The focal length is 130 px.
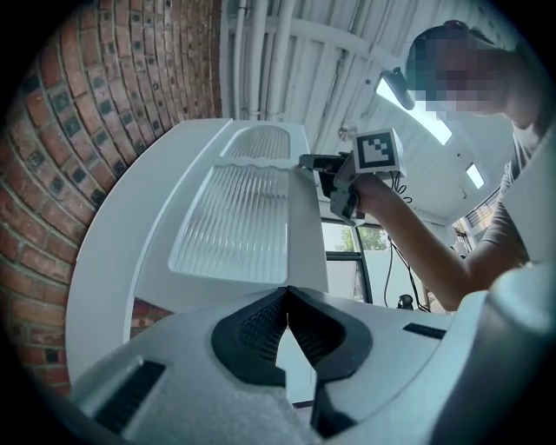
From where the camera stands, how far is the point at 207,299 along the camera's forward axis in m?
0.145

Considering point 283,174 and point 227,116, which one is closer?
point 283,174

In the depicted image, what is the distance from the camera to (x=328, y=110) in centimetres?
110.0

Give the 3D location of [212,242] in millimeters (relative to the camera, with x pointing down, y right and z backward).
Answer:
(32, -110, -190)

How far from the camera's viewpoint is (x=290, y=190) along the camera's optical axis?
0.263m

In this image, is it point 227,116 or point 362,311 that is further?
point 227,116

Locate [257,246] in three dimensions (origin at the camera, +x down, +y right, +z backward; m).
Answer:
(0.037, -0.038, -0.196)

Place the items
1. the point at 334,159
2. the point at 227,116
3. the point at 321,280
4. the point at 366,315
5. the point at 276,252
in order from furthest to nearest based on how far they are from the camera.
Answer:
the point at 227,116 → the point at 334,159 → the point at 276,252 → the point at 321,280 → the point at 366,315

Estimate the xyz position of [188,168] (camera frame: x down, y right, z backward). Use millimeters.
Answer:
(-128, -225, -259)

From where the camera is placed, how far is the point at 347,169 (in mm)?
193

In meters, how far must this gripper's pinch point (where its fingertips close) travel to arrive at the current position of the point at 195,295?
0.140

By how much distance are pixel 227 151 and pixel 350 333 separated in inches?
16.16

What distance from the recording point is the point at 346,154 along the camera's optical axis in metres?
0.202

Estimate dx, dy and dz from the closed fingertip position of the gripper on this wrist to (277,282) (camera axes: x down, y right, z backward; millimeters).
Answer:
(26, -15, -52)

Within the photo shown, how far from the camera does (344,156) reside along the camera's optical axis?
0.205 meters

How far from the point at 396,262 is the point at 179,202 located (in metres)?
3.170

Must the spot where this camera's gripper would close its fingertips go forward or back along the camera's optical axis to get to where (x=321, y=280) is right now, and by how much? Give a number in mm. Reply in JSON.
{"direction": "forward", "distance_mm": 55}

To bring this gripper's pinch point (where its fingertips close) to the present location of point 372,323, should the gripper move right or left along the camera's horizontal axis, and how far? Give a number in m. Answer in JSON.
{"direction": "right", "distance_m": 0.036}

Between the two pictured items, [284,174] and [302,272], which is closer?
[302,272]

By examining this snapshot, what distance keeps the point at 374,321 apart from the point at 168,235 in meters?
0.275

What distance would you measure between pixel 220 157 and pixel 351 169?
0.304 meters

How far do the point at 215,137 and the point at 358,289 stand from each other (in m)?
2.439

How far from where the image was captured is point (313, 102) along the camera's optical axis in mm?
1055

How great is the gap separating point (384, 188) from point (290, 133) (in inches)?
14.83

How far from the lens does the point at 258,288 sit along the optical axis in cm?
15.7

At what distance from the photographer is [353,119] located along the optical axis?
1.137m

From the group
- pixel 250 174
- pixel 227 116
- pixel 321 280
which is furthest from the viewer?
pixel 227 116
